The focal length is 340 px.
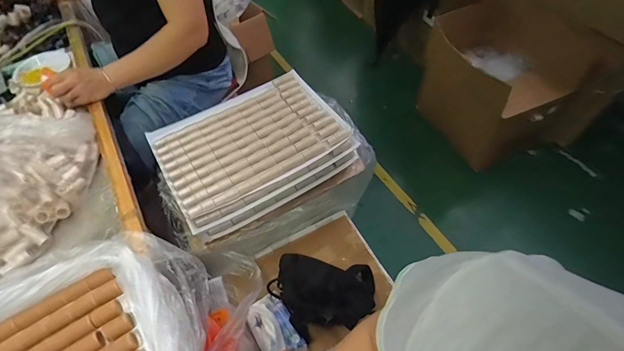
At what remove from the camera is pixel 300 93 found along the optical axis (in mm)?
940

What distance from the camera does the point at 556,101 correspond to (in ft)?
4.092

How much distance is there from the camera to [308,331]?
80.0cm

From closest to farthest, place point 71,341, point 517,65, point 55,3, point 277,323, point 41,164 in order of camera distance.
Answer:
point 71,341
point 41,164
point 277,323
point 55,3
point 517,65

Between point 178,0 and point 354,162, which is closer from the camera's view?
point 178,0

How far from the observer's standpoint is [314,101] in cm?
91.4

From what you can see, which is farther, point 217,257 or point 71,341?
point 217,257

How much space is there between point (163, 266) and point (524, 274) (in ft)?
1.629

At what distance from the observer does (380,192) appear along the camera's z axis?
1425mm

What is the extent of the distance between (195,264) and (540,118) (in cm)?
134.1

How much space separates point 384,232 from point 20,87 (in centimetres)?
131.0

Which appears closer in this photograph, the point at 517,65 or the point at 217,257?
the point at 217,257

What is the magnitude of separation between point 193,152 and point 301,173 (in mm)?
269

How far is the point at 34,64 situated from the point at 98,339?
790 mm

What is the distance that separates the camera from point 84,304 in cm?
49.0

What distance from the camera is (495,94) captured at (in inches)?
44.63

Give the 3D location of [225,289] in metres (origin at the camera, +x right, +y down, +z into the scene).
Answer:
(-0.207, 0.274, 0.816)

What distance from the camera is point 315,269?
85.9cm

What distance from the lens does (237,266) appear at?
2.707 feet

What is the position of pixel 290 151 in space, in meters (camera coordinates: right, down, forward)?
(-0.053, -0.057, 0.817)

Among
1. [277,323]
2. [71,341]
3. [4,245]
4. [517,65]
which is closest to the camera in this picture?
[71,341]

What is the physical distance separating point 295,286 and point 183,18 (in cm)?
67.0

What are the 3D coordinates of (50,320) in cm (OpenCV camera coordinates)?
(-36.8, 20.5, 47.8)
